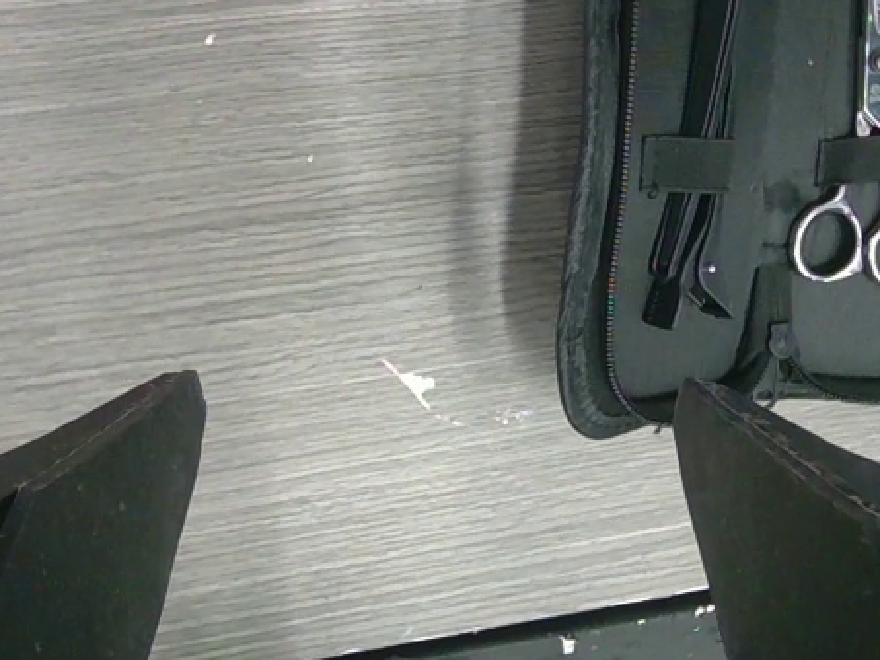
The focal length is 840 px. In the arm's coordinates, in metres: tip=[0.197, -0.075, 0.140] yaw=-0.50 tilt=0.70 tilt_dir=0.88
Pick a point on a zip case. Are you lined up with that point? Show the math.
Zip case: pixel (799, 32)
Spot straight below the gripper: (377, 268)
Gap right in the picture: about 0.137 m
Gap up in the picture: about 0.076 m
Picture right, in the arm's axes = (cos(yaw), sin(yaw)) = (cos(-0.50), sin(-0.50)) = (0.878, -0.479)
Picture up, in the arm's axes = (-sin(yaw), cos(yaw)) = (0.479, 0.878)
Move = gap right * picture right + gap up * picture up = 0.137 * (0.878, -0.479) + 0.076 * (0.479, 0.878) = (0.157, 0.001) m
New position = tip + move = (0.197, -0.075) + (0.157, 0.001) = (0.354, -0.074) m
Distance to move = sqrt(0.157^2 + 0.001^2) = 0.157 m
Lined up (within 0.02 m)? 0.157 >= 0.02, so no
